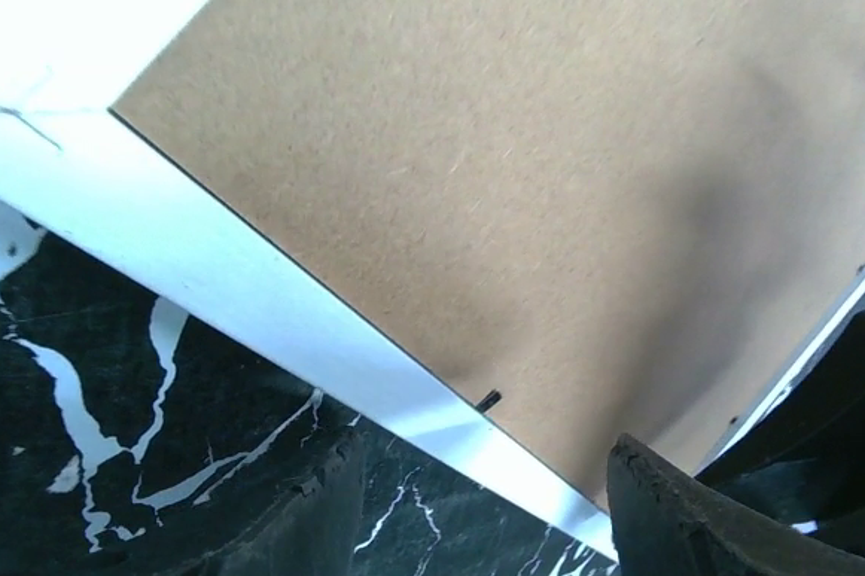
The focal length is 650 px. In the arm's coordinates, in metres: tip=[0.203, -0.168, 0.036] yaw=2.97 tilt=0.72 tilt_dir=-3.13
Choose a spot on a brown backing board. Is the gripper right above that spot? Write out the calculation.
Brown backing board: at (590, 185)
Going straight down, the gripper lands at: (455, 415)
Error right in the picture ≈ 0.043 m
Error up in the picture ≈ 0.044 m
Picture right, in the arm's axes = (cos(yaw), sin(yaw)) = (cos(2.97), sin(2.97)) = (-0.985, 0.171)
Picture up, in the arm's axes = (-sin(yaw), cos(yaw)) = (-0.171, -0.985)
Move = error right × picture right + error up × picture up = 0.043 × (-0.985, 0.171) + 0.044 × (-0.171, -0.985) = (-0.050, -0.036) m
Goal = tip + move = (0.203, -0.168) + (-0.050, -0.036) = (0.153, -0.204) m
Length of the move = √((-0.050)² + (-0.036)²) = 0.062 m
Lined up (within 0.02 m)? 0.062 ≥ 0.02, so no
